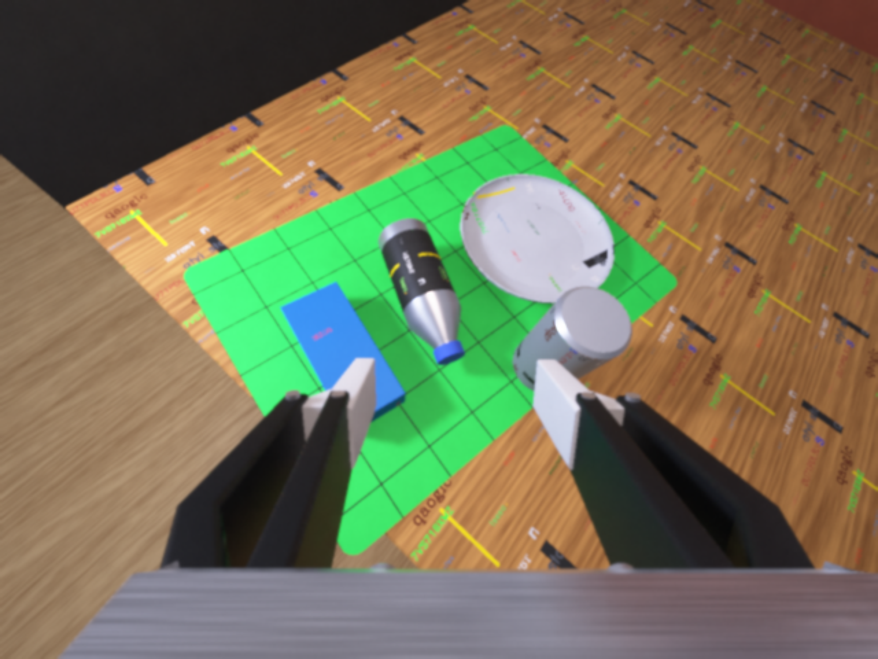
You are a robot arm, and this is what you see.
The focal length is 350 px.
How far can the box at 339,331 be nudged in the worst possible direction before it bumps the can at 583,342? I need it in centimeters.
12 cm
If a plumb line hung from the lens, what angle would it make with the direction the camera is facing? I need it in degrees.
25 deg
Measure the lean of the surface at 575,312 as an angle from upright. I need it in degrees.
90 deg
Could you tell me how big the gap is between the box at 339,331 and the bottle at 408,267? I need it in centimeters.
4 cm
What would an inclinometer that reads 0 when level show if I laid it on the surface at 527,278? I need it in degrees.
1 deg
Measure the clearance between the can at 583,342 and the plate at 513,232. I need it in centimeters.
4 cm
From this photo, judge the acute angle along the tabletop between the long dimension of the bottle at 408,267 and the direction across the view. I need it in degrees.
70 deg
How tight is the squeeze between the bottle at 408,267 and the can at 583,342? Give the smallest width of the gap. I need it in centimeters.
6 cm
